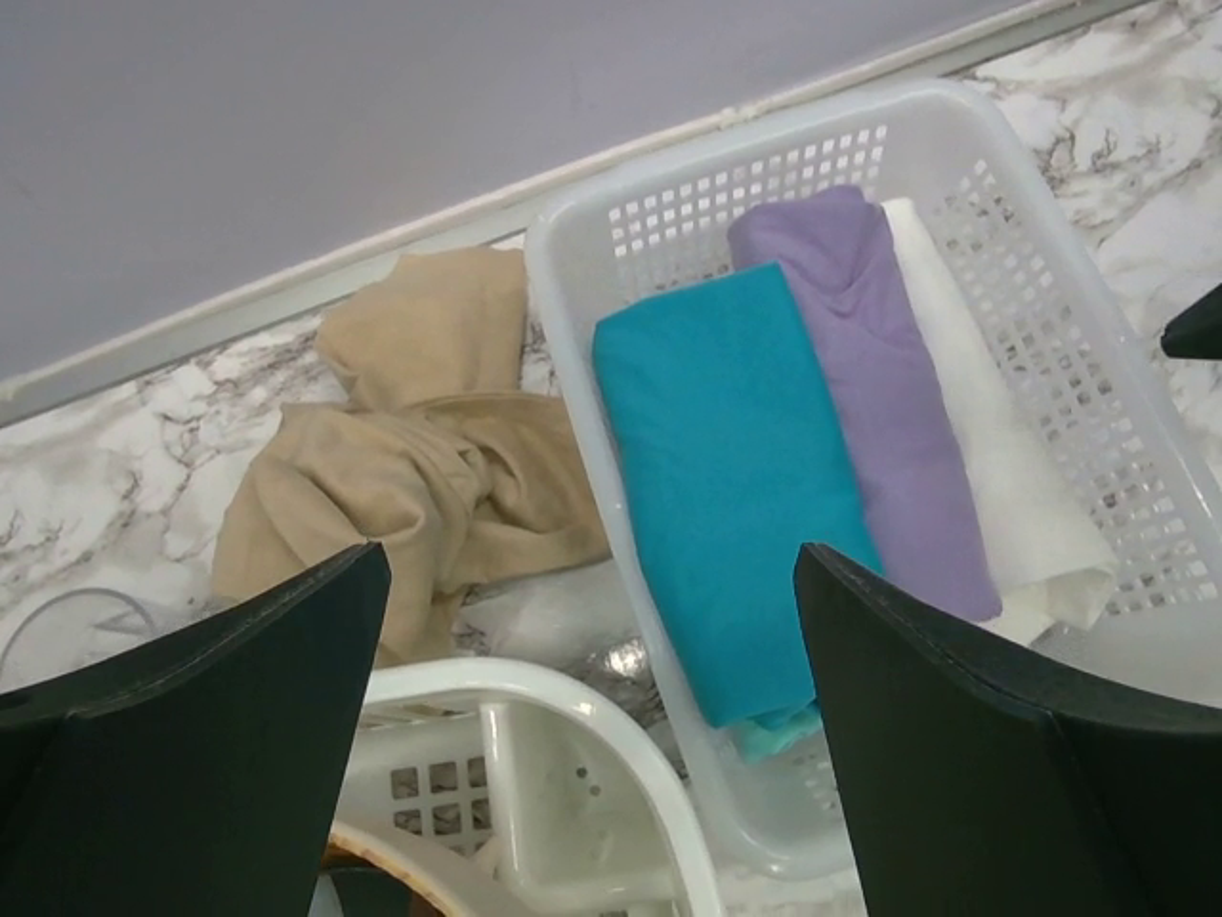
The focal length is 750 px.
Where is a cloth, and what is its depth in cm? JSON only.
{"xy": [829, 239], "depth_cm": 38.9}
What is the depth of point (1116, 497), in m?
0.375
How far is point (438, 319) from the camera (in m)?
0.471
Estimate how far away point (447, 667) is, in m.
0.278
